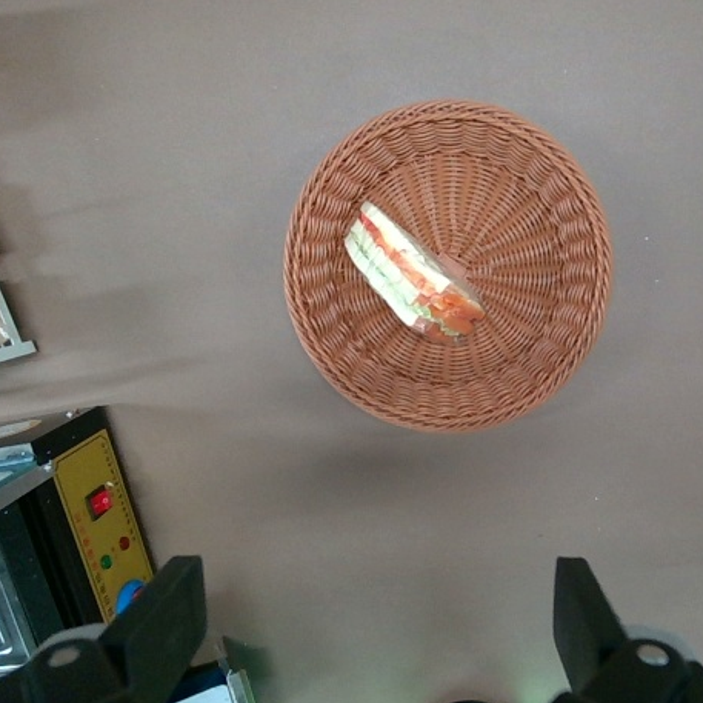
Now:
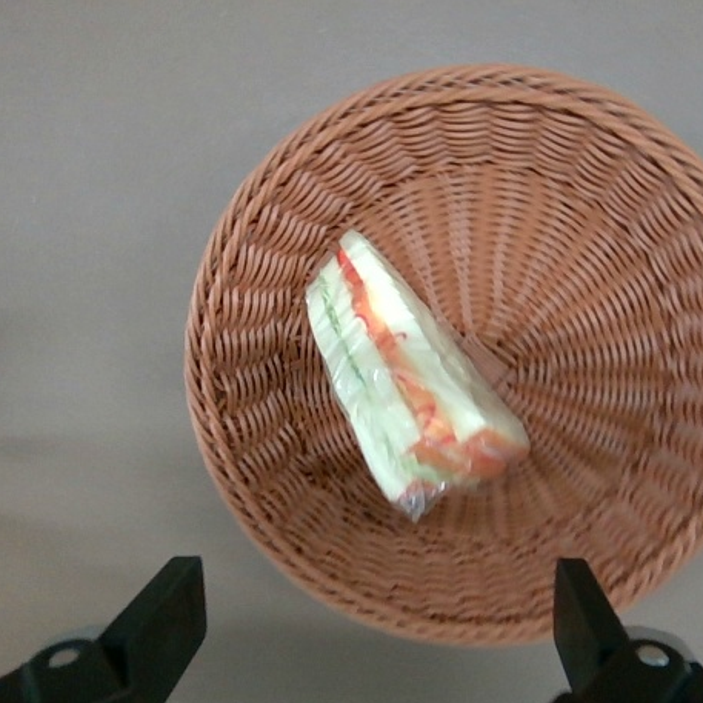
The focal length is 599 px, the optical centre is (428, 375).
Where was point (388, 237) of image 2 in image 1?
[387, 203]
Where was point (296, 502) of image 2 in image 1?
[355, 365]
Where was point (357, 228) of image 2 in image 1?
[369, 200]
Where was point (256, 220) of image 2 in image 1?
[314, 203]
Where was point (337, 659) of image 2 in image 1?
[390, 471]
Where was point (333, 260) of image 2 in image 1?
[357, 221]
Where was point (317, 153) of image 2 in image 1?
[343, 161]
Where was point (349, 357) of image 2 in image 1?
[376, 268]
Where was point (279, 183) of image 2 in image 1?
[325, 181]
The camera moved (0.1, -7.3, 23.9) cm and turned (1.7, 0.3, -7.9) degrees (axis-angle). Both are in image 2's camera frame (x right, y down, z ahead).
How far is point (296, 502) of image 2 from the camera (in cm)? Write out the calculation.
Match in image 1: (355, 365)
Lens distortion: small
Without the rotation = (355, 365) rotated by (-1.7, -0.3, 7.9) degrees = (353, 373)
Disparity in y = 373 - 502 = -129 px
Pixels from centre = 373 - 375 = -2 px
Depth = (focal length * move down - pixels from centre * move ahead) / disparity = (599 * (-7.3) - (-2) * 23.9) / (-129) = (-4372.7 - (-47.8)) / (-129) = -4324.9 / (-129) = 33.5 cm
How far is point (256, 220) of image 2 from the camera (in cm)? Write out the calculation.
Match in image 1: (314, 203)
Lens distortion: small
Without the rotation = (314, 203) rotated by (-1.7, -0.3, 7.9) degrees = (335, 208)
Disparity in x = 335 - 256 = 79 px
Pixels from centre = 335 - 428 = -93 px
Depth = (focal length * move right - pixels from centre * move ahead) / disparity = (599 * 0.1 - (-93) * 23.9) / 79 = (59.9 - (-2222.7)) / 79 = 2282.6 / 79 = 28.9 cm
